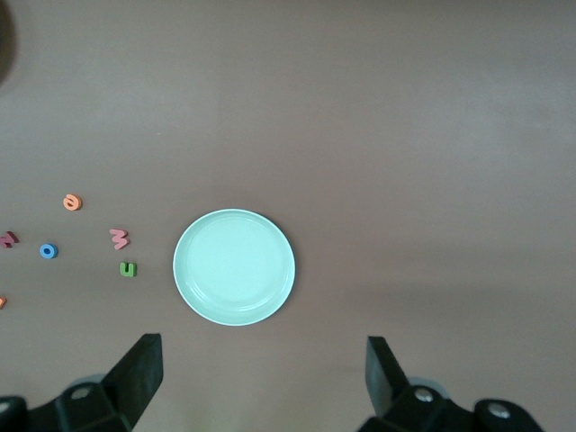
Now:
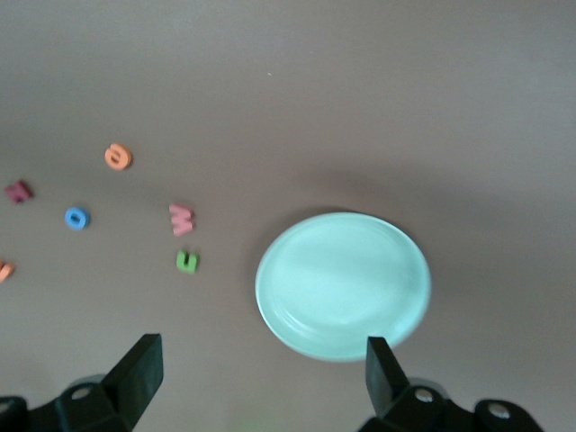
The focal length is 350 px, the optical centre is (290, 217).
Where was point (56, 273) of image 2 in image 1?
[36, 296]
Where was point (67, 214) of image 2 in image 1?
[41, 249]
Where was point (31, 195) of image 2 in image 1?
[16, 240]
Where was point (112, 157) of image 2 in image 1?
[68, 202]
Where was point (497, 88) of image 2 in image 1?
[297, 117]
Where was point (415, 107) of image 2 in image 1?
[251, 137]
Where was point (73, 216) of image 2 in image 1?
[45, 250]
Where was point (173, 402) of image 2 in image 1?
hidden
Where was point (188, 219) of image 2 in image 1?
[124, 237]
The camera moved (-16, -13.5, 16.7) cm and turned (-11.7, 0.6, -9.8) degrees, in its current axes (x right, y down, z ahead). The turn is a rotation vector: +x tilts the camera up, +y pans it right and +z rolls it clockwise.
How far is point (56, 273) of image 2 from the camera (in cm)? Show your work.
Match in image 1: (36, 296)
Lens distortion: small
With the camera's turn undone = (36, 296) rotated by (11.7, -0.6, 9.8) degrees = (30, 180)
Disparity in y = 180 - 273 = -93 px
Pixels from centre = 180 - 217 = -37 px
Depth = (focal length × move down - pixels from centre × move ahead) / disparity = (350 × (-13.5) - (-37) × 16.7) / (-93) = (-4725 - (-617.9)) / (-93) = -4107.1 / (-93) = 44.2 cm
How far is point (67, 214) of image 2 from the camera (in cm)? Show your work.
Match in image 1: (41, 249)
Lens distortion: small
With the camera's turn undone = (41, 249) rotated by (11.7, -0.6, 9.8) degrees = (36, 133)
Disparity in y = 133 - 214 = -81 px
Pixels from centre = 133 - 217 = -84 px
Depth = (focal length × move down - pixels from centre × move ahead) / disparity = (350 × (-13.5) - (-84) × 16.7) / (-81) = (-4725 - (-1402.8)) / (-81) = -3322.2 / (-81) = 41.0 cm
